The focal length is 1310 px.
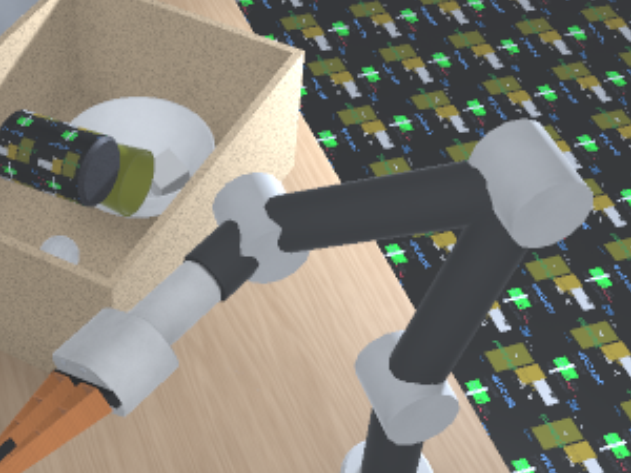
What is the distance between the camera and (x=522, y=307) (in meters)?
2.28

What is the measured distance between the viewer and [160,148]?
1519mm

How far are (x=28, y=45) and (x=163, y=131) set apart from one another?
0.18 meters

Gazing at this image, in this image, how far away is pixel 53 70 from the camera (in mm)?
1523

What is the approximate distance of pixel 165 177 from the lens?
1.43m

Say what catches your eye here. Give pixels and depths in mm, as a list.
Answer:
- cube (169,173): 1435 mm

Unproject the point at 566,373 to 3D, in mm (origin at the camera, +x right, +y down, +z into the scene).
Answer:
(410, 224, 2184)

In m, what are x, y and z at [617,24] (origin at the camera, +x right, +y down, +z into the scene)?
(0.651, -0.460, 2.878)

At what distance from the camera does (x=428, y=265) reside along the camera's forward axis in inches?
91.65

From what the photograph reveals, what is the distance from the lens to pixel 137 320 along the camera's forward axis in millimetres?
1027

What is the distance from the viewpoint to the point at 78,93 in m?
1.60

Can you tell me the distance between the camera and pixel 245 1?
284.1 centimetres
